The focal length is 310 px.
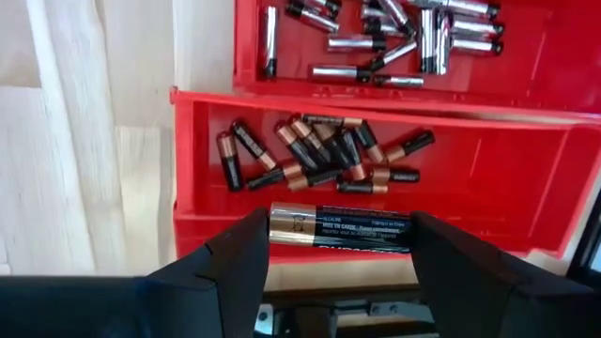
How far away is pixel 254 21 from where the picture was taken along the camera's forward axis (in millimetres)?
196

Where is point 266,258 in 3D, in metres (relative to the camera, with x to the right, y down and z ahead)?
(-0.012, 0.028, 0.099)

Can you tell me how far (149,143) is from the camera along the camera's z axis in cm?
25.1

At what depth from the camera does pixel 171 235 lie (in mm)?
278

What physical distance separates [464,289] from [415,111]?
0.133m

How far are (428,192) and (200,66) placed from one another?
24.1 cm

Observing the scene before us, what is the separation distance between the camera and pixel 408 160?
0.293m

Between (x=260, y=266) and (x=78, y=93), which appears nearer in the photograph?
(x=260, y=266)

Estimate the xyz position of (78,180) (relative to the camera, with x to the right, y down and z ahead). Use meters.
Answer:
(-0.186, 0.007, 0.249)

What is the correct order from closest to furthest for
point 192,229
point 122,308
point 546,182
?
1. point 122,308
2. point 192,229
3. point 546,182

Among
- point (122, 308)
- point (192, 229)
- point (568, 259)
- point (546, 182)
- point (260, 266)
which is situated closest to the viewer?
point (122, 308)

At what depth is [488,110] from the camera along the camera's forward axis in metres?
0.184

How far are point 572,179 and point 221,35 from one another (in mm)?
289

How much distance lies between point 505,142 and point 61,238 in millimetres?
405

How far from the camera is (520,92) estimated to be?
0.293 meters

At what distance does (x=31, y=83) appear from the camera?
0.223m

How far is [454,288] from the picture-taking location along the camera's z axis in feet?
0.244

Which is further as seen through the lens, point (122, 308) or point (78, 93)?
point (78, 93)

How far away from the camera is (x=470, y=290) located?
0.223 feet

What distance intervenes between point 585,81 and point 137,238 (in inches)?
15.94

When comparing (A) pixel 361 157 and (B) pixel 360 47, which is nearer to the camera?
(B) pixel 360 47

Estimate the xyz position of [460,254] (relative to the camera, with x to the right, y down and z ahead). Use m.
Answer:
(0.037, 0.020, 0.071)

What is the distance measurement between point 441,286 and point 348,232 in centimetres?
3.0
